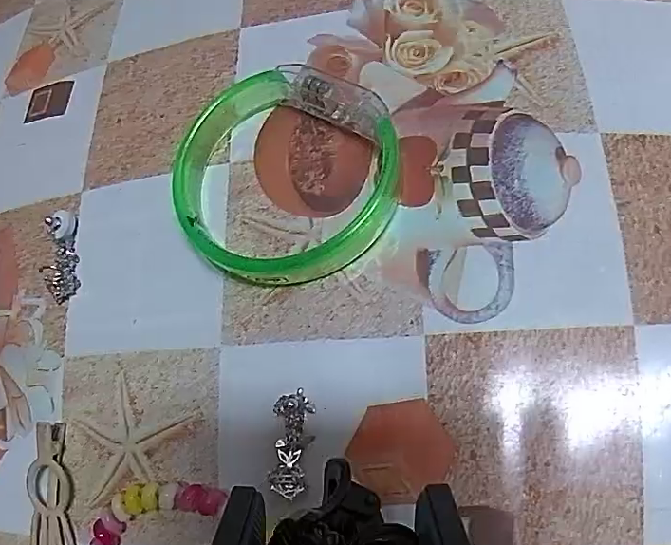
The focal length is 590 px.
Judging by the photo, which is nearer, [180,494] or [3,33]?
[180,494]

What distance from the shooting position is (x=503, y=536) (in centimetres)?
14.7

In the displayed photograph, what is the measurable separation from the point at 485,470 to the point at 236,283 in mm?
97

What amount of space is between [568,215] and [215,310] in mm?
116

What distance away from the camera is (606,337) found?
0.519 ft

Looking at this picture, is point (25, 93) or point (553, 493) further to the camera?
point (25, 93)

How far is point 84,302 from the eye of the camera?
199 millimetres

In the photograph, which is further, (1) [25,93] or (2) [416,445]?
(1) [25,93]

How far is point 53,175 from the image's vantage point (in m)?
0.223

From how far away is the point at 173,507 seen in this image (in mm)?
169

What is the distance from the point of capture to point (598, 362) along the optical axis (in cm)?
15.7

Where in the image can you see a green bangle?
[286, 180]

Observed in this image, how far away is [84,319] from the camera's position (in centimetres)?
19.7

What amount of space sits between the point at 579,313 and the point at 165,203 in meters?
0.144

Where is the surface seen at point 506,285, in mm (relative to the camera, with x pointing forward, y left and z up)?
(170, -51, -3)

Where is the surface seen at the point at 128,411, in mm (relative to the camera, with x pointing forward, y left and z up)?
(182, 69, -45)

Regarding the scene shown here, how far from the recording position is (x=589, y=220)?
0.170m
